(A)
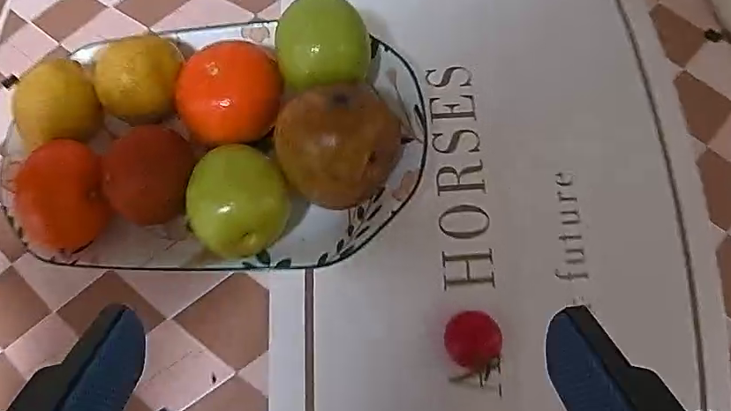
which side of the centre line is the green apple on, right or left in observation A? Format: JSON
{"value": "left"}
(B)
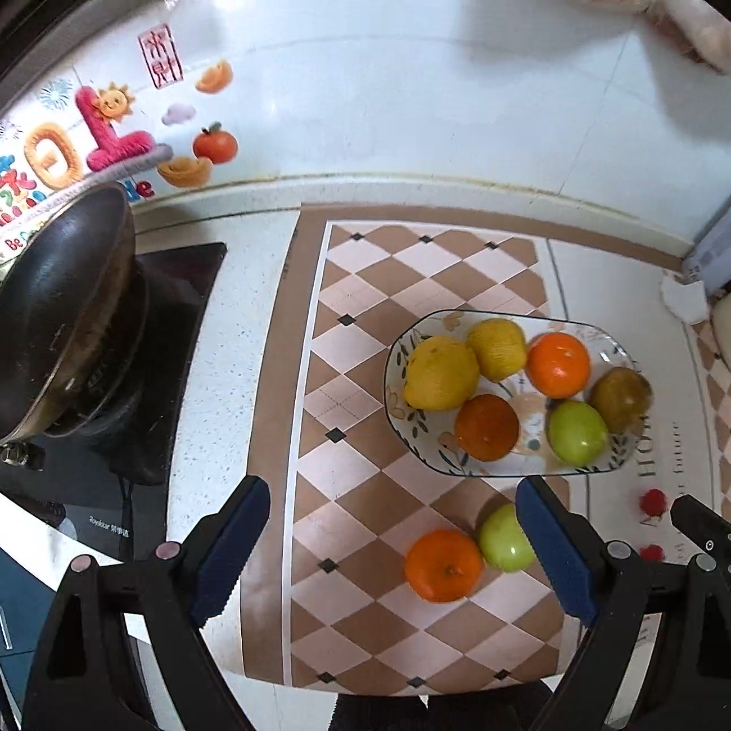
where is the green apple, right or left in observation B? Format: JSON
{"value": "right"}
